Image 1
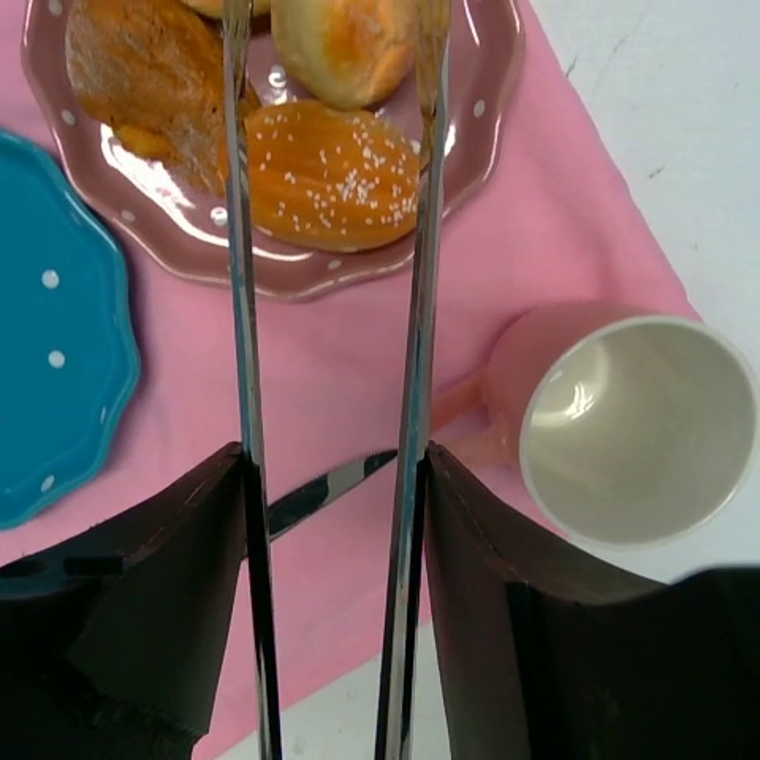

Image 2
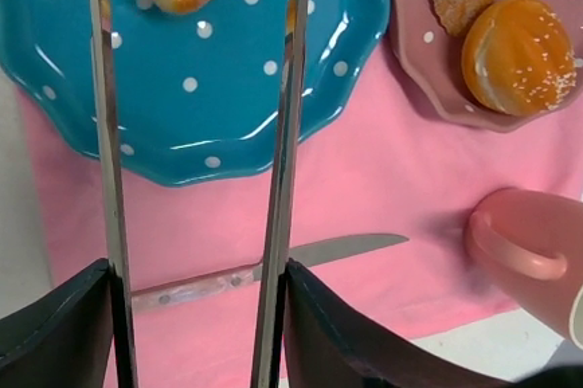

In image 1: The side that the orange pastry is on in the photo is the left.
